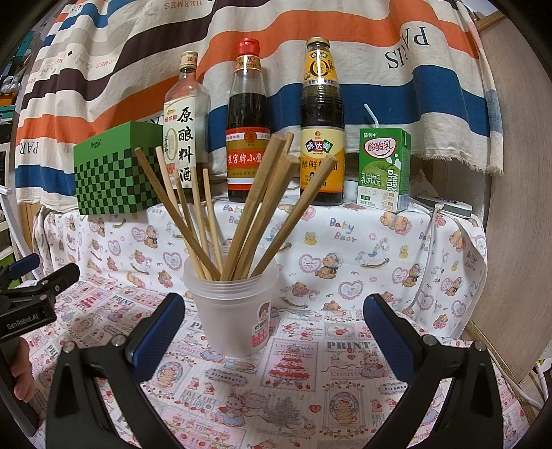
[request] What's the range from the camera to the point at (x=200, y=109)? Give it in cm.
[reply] about 25.9 cm
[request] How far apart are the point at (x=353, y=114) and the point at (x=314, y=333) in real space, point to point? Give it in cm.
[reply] about 30.9 cm
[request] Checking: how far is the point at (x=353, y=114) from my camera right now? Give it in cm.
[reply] about 26.2 cm
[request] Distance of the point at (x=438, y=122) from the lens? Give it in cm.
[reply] about 15.7 cm
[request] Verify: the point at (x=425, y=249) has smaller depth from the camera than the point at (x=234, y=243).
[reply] nope
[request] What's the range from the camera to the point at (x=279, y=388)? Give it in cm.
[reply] about 16.2 cm
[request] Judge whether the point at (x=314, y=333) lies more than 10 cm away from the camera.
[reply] yep
